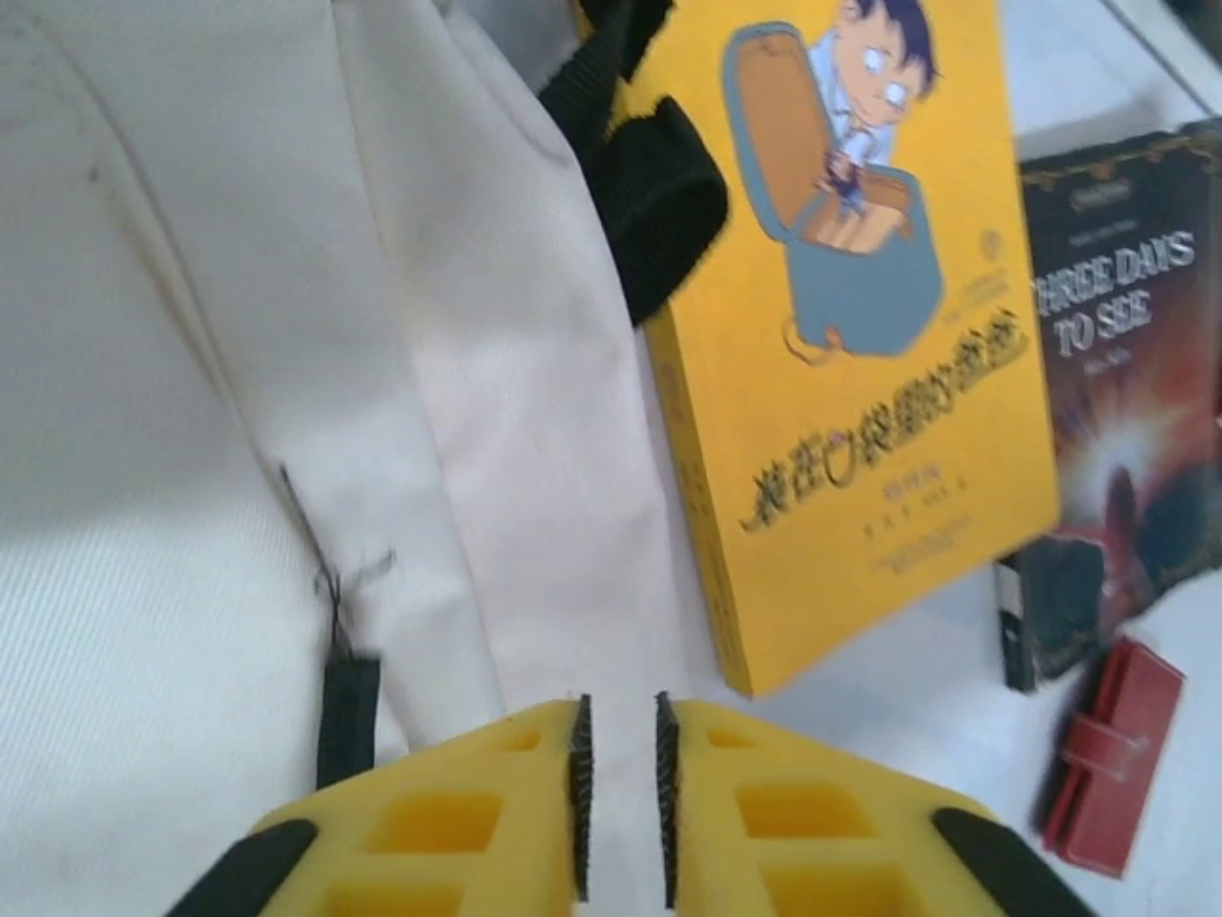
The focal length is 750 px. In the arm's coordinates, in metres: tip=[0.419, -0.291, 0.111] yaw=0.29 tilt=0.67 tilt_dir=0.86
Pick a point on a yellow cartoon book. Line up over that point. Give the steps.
Yellow cartoon book: pixel (860, 325)
Where the gripper would land: (420, 593)
Gap right in the picture ~ 0.132 m
Gap up in the picture ~ 0.059 m
Picture right, in the arm's axes = (cos(yaw), sin(yaw)) = (cos(0.29), sin(0.29)) = (0.958, 0.286)
Picture up, in the arm's axes = (-sin(yaw), cos(yaw)) = (-0.286, 0.958)
Move = gap right * picture right + gap up * picture up = 0.132 * (0.958, 0.286) + 0.059 * (-0.286, 0.958) = (0.110, 0.094) m
New position = tip + move = (0.419, -0.291) + (0.110, 0.094) = (0.529, -0.197) m
Distance to move = sqrt(0.110**2 + 0.094**2) = 0.145 m
Already lined up (within 0.02 m)? 0.145 >= 0.02, so no
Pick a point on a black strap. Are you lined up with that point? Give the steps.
Black strap: pixel (650, 182)
Where the gripper would land: (420, 593)
Gap right in the picture ~ 0.043 m
Gap up in the picture ~ 0.083 m
Picture right, in the arm's axes = (cos(yaw), sin(yaw)) = (cos(0.29), sin(0.29)) = (0.958, 0.286)
Picture up, in the arm's axes = (-sin(yaw), cos(yaw)) = (-0.286, 0.958)
Move = gap right * picture right + gap up * picture up = 0.043 * (0.958, 0.286) + 0.083 * (-0.286, 0.958) = (0.017, 0.092) m
New position = tip + move = (0.419, -0.291) + (0.017, 0.092) = (0.436, -0.199) m
Distance to move = sqrt(0.017**2 + 0.092**2) = 0.094 m
Lined up (within 0.02 m)? 0.094 >= 0.02, so no
